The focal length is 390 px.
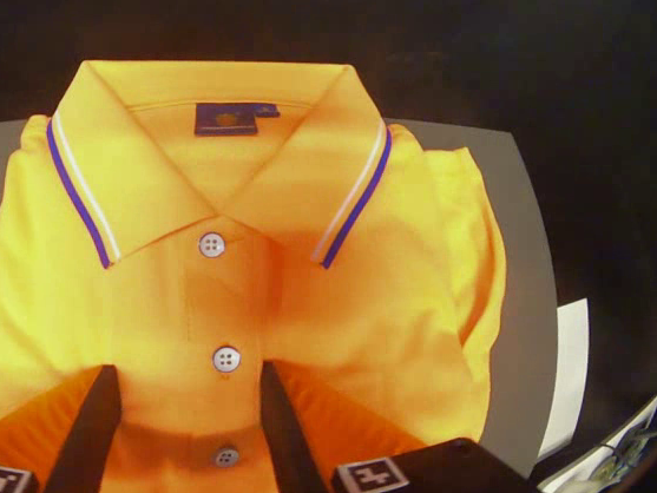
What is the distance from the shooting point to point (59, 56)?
43.4 cm

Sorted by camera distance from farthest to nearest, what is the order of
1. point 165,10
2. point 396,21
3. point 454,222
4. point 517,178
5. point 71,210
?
point 396,21, point 165,10, point 517,178, point 454,222, point 71,210

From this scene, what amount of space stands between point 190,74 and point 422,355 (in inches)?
8.20

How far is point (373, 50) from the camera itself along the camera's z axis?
58.7 cm

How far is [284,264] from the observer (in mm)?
159

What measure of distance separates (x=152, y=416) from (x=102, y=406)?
29 millimetres

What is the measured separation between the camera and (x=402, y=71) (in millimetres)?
648

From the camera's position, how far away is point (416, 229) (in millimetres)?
187

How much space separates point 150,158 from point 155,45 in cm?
49.0

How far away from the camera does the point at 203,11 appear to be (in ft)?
1.450

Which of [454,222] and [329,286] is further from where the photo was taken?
[454,222]

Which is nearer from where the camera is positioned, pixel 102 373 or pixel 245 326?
pixel 102 373

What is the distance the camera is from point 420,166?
20.9cm

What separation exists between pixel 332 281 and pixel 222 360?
0.189ft

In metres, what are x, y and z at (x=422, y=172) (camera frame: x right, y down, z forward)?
(0.054, -0.044, 0.207)

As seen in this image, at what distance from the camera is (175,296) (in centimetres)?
13.6

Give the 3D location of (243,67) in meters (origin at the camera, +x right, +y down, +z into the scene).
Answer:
(-0.044, -0.124, 0.209)
